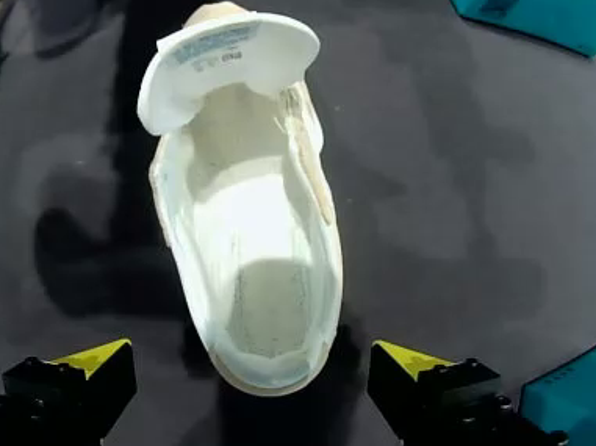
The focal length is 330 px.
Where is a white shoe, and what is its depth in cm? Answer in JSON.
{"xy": [243, 197], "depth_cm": 22.9}
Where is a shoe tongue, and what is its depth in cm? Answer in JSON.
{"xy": [260, 52], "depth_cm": 12.4}
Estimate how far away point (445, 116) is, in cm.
25.7
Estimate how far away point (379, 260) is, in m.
0.247
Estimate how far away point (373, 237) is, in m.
0.249
